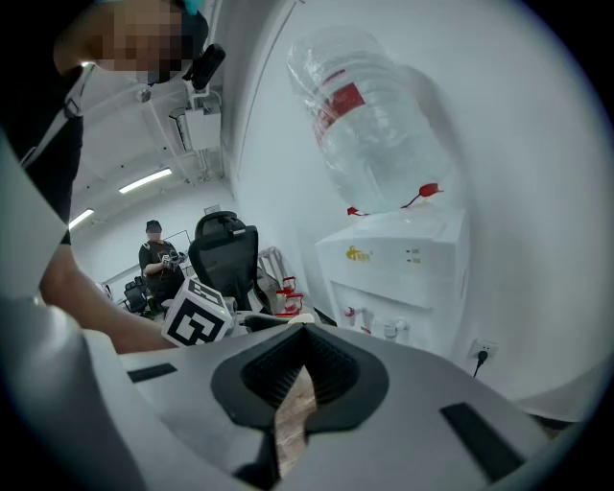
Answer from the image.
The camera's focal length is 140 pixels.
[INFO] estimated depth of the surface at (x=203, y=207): 322 cm
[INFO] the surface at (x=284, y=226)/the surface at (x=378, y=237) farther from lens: the surface at (x=284, y=226)
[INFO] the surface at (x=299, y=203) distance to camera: 83 cm
